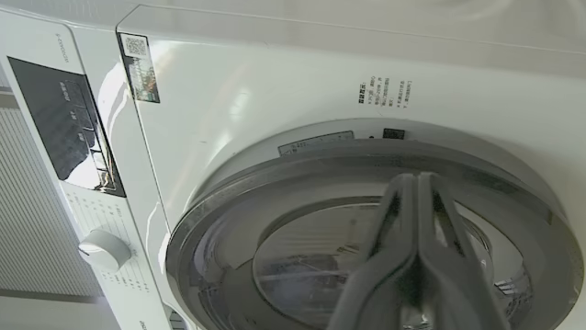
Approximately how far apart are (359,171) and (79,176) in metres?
0.330

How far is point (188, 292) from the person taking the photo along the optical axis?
1.922 ft

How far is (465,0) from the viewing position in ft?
1.565

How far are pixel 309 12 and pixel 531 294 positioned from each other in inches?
16.29

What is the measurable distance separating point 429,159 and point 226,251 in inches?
10.67

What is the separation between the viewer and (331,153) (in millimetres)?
410

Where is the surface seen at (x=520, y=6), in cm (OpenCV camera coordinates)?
(26.1, -18.3, 46.8)

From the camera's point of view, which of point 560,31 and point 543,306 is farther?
point 543,306

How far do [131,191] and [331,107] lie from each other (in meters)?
0.263

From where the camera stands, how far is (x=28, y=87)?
0.497m

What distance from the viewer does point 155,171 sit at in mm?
529

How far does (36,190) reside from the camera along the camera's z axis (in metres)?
2.037

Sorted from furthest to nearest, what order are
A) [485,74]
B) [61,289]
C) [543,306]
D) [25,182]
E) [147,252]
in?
[61,289] → [25,182] → [147,252] → [543,306] → [485,74]

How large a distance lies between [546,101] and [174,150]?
37.3cm

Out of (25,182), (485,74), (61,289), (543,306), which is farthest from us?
(61,289)

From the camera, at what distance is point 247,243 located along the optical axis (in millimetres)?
555

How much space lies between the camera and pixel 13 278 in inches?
96.56

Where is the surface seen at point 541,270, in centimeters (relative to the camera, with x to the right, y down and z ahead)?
(27.6, 12.2, 47.5)

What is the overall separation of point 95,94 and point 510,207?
41.5 centimetres

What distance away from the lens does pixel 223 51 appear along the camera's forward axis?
1.354 feet

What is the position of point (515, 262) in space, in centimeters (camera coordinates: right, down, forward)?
(24.8, 11.2, 48.1)

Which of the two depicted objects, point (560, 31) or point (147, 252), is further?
point (147, 252)

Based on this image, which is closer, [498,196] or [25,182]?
[498,196]
